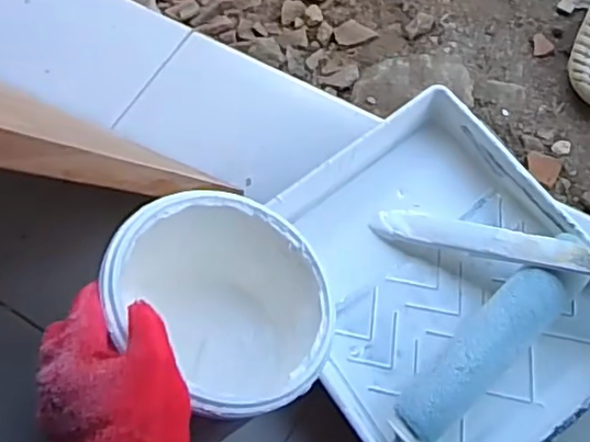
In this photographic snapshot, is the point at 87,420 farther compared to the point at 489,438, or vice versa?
the point at 489,438

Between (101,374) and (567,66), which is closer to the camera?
(101,374)

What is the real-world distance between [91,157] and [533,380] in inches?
16.97

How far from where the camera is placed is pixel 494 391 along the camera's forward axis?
0.594m

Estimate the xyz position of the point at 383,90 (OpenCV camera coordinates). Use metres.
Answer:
(0.128, -0.185, 0.907)

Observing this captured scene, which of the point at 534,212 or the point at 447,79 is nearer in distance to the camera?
the point at 534,212

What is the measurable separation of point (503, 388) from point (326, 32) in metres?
0.626

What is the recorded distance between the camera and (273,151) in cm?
80.2

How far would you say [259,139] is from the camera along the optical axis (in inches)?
32.23

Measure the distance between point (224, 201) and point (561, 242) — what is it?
304 mm

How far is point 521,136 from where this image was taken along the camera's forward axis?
2.742ft

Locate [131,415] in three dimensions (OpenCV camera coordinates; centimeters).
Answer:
(-9.3, 11.6, 42.0)

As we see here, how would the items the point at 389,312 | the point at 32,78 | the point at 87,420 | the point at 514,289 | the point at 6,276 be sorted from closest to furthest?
the point at 87,420
the point at 514,289
the point at 389,312
the point at 6,276
the point at 32,78

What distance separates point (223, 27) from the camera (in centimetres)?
104.6

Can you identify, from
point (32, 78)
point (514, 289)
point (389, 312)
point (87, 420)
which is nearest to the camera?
point (87, 420)

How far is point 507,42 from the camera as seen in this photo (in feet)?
2.953

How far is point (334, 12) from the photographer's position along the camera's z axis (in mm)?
1006

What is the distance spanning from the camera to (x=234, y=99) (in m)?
0.852

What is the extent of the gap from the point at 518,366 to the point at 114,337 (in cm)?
36.0

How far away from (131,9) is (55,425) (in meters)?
0.659

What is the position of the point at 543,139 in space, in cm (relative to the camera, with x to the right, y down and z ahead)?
(33.4, -10.9, 82.6)

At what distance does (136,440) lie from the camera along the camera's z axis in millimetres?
418

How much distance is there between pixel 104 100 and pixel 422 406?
57.1 cm
